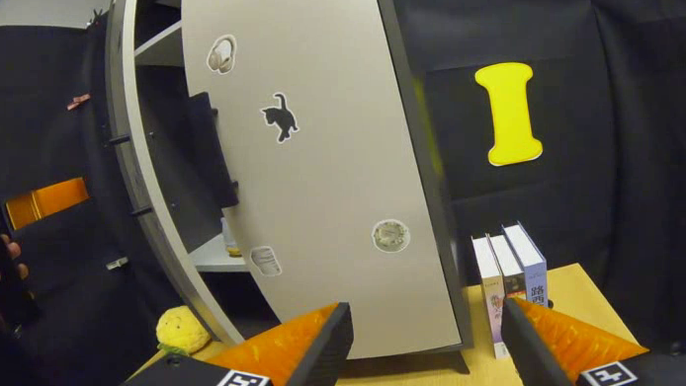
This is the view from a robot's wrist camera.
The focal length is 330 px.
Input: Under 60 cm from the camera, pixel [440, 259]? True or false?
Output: true
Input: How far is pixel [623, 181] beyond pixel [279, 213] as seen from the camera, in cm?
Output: approximately 27.2 cm
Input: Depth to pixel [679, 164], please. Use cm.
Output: approximately 42.7 cm
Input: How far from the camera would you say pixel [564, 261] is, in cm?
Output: approximately 78.7 cm
